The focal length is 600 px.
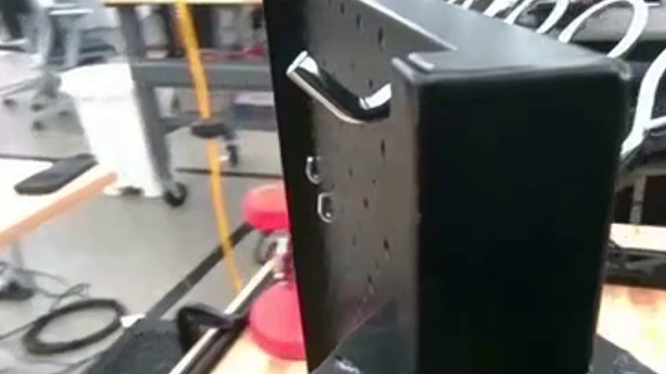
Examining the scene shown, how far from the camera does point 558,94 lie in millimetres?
53

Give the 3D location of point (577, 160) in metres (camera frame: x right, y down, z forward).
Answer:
(0.023, -0.003, 0.055)

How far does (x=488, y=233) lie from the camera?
57mm

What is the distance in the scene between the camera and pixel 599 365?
0.221 feet

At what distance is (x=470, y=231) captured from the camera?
5.7 centimetres

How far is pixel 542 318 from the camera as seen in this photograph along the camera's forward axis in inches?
2.33

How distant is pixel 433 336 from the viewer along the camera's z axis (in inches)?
2.34

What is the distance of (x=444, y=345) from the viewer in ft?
0.196

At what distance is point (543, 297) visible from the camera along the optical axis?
0.193 feet

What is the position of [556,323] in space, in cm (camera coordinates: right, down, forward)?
(2.3, 1.4, 5.9)

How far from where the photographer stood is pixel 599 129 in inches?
2.12

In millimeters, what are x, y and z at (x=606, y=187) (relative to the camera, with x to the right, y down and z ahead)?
(27, 0, 56)
